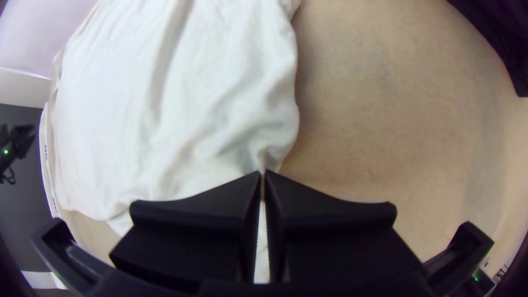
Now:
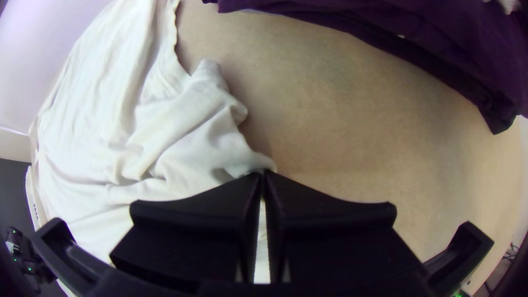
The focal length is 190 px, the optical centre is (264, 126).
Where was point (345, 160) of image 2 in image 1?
[401, 49]
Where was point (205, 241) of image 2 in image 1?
on the gripper
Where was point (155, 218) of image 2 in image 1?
on the gripper
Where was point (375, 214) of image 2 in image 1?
on the gripper
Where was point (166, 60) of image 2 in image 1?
out of view
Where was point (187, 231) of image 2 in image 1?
on the gripper
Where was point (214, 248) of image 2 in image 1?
on the gripper
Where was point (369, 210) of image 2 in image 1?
on the gripper
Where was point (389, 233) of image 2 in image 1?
on the gripper
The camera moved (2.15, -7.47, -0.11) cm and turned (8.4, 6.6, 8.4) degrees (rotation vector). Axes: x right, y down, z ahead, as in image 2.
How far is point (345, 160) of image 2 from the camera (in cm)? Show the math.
Match in image 1: (401, 49)
Lens distortion: too large to triangulate
Estimated depth ≈ 11.8 cm
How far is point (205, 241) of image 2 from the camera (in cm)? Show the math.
Match in image 1: it moves with the camera, so can't triangulate
Estimated depth ≈ 3.6 cm
